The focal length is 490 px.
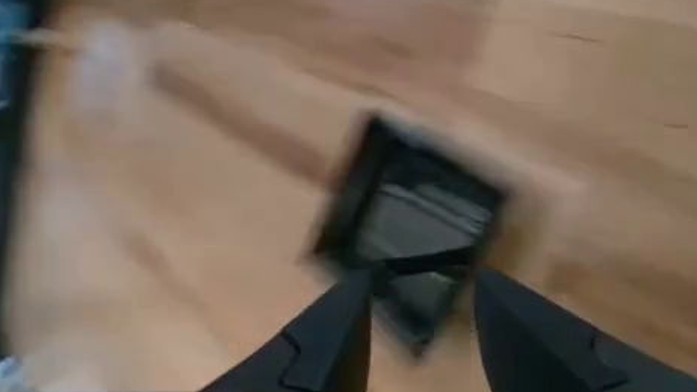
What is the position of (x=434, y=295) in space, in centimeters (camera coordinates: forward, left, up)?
(16.9, -3.0, -3.5)

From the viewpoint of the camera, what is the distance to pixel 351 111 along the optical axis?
0.669 feet

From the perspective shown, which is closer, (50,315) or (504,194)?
(504,194)

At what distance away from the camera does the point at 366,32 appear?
7.87 inches

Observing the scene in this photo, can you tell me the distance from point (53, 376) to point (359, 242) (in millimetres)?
407

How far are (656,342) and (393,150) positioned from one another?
0.347 ft

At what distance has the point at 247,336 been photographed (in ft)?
0.822

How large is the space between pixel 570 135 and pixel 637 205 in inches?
1.08

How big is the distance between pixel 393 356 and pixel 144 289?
0.702 ft

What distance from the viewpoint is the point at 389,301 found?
18.2 cm

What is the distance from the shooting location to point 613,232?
13.1 cm

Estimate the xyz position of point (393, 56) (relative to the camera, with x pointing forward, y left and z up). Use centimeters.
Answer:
(18.9, -1.8, 5.4)

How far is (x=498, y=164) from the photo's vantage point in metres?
0.156

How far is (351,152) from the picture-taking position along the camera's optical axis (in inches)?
7.93

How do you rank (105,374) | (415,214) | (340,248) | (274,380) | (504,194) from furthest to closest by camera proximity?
(105,374), (340,248), (415,214), (504,194), (274,380)

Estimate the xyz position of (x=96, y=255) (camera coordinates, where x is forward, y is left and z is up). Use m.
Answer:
(0.398, 0.198, -0.047)

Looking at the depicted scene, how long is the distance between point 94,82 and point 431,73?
33.7 cm

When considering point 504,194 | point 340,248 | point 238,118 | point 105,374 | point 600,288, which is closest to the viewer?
point 600,288

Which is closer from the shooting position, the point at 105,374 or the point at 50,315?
the point at 105,374

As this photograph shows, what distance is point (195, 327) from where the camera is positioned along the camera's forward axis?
0.285 m

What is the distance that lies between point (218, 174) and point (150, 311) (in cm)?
11.7

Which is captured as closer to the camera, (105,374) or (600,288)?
(600,288)

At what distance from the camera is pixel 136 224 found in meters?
0.347
